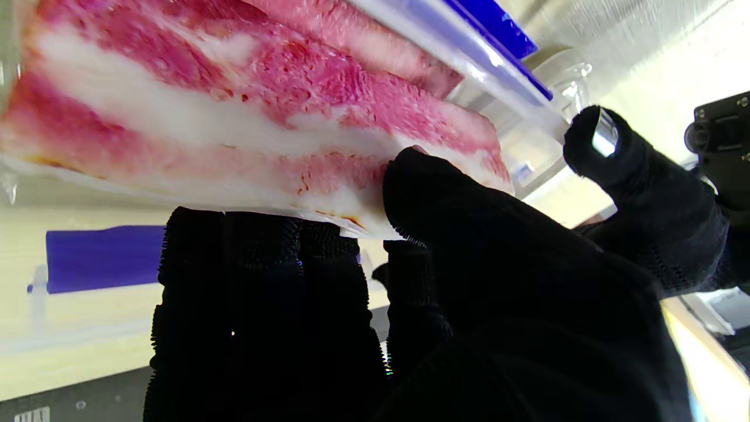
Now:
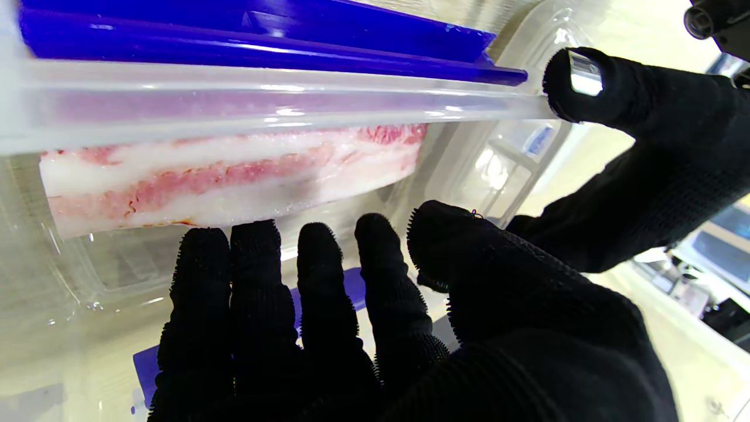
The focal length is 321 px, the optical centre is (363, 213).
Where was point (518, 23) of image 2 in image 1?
[544, 58]
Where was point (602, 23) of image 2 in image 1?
[604, 96]
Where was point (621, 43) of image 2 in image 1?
hidden
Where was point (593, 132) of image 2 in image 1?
[552, 192]
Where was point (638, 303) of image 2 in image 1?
hidden
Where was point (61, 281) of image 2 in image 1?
out of view
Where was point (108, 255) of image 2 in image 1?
hidden
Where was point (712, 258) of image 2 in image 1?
hidden
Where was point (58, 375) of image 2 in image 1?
out of view
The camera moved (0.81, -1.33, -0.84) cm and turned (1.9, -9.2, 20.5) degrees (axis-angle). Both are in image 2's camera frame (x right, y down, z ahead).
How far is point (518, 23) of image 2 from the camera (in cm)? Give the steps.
In image 1: (544, 58)
Lens distortion: small
With the camera's turn undone = (544, 58) rotated by (-1.9, 9.2, -20.5) degrees = (541, -10)
Disparity in y = -10 - 23 = -33 px
Pixels from centre = -10 - 213 = -223 px
Depth = (focal length * move down - pixels from centre * move ahead) / disparity = (321 * (-1.33) - (-223) * (-0.84)) / (-33) = (-426.93 - 187.32) / (-33) = -614.25 / (-33) = 18.6 cm
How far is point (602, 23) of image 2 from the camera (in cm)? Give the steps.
In image 1: (604, 96)
Lens distortion: small
With the camera's turn undone = (604, 96) rotated by (-1.9, 9.2, -20.5) degrees = (625, -2)
Disparity in y = -2 - 23 = -25 px
Pixels from centre = -2 - 213 = -215 px
Depth = (focal length * move down - pixels from centre * move ahead) / disparity = (321 * (-1.33) - (-215) * (-0.84)) / (-25) = (-426.93 - 180.6) / (-25) = -607.53 / (-25) = 24.3 cm
